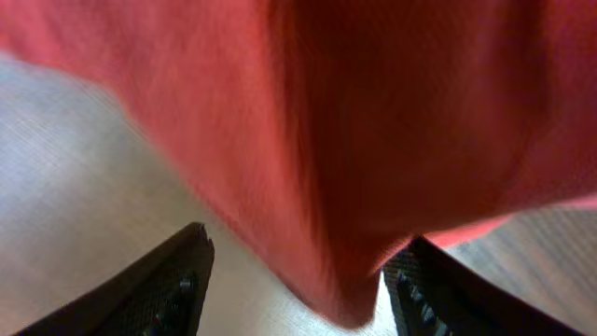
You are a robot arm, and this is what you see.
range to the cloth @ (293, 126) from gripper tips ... 4.7 cm
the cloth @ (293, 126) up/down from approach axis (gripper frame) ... up 4.4 cm
